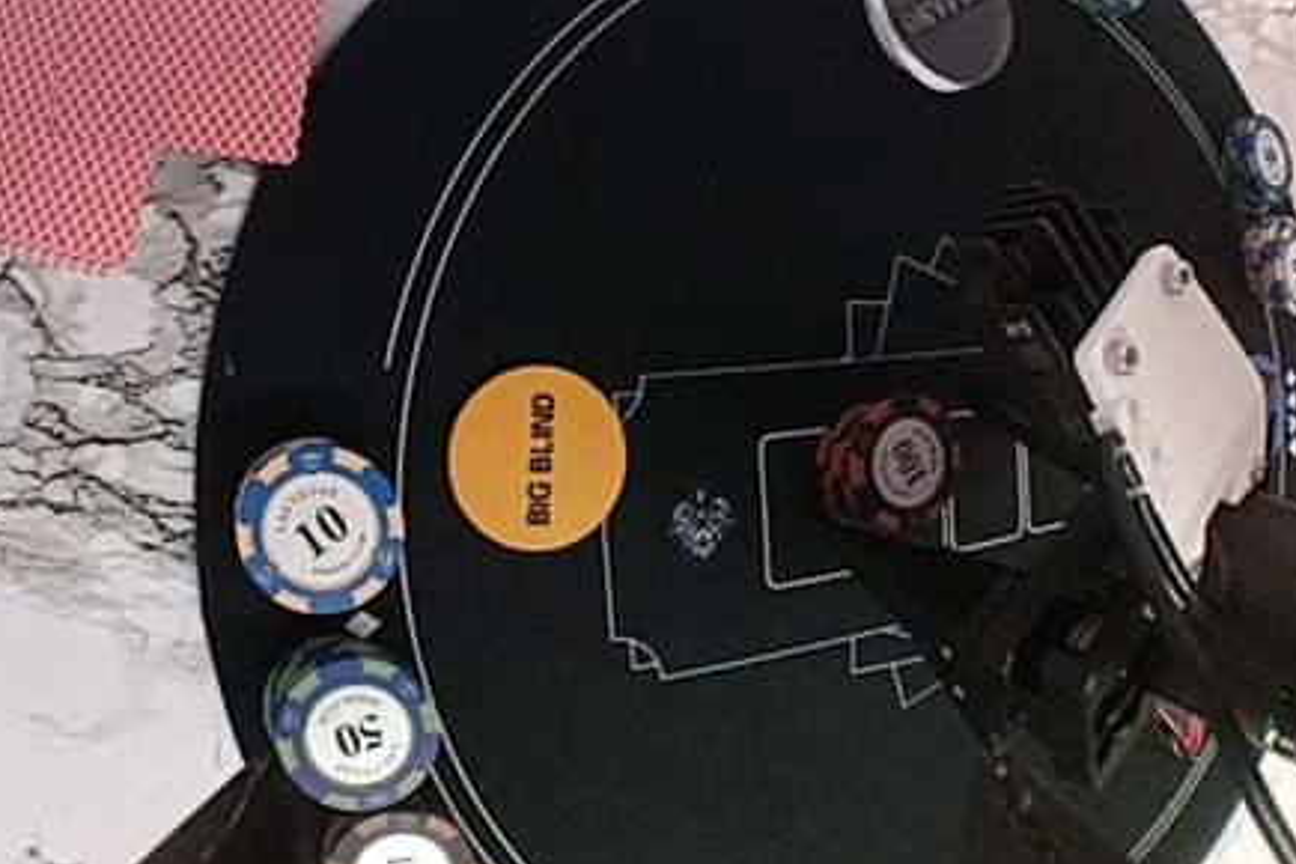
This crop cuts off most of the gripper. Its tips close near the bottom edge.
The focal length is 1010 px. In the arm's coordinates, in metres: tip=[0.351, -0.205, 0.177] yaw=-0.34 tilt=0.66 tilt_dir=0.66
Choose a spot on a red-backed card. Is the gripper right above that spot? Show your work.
Red-backed card: at (1, 174)
Where the gripper would land: (394, 590)
Gap right in the picture ≈ -0.098 m
Gap up in the picture ≈ 0.097 m
Picture right, in the arm's axes = (cos(yaw), sin(yaw)) = (cos(-0.34), sin(-0.34)) = (0.943, -0.333)
Picture up, in the arm's axes = (-sin(yaw), cos(yaw)) = (0.333, 0.943)
Move = gap right × picture right + gap up × picture up = -0.098 × (0.943, -0.333) + 0.097 × (0.333, 0.943) = (-0.060, 0.124) m
Goal = tip + move = (0.351, -0.205) + (-0.060, 0.124) = (0.291, -0.081) m
Distance to move = √((-0.060)² + 0.124²) = 0.138 m
Lined up (within 0.02 m)? 0.138 ≥ 0.02, so no
